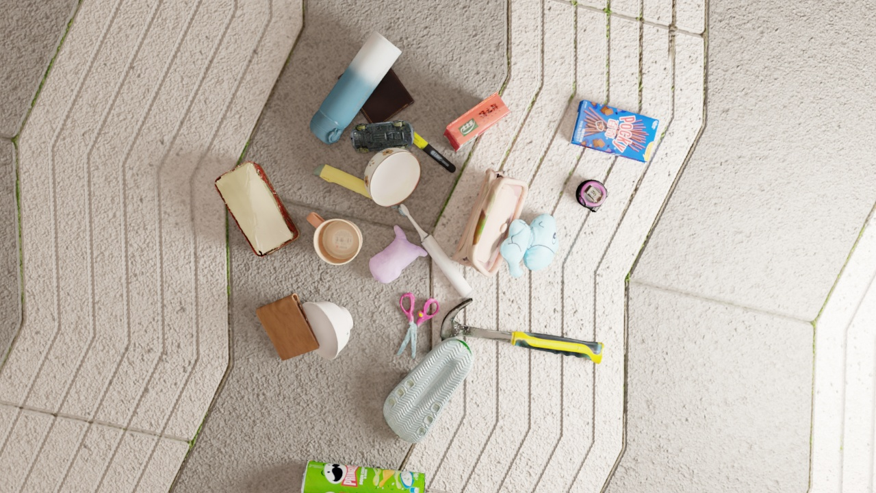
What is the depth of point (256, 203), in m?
1.13
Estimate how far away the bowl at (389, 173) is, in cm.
117.5
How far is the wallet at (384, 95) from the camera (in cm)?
119.6
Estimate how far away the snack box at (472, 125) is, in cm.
115.4
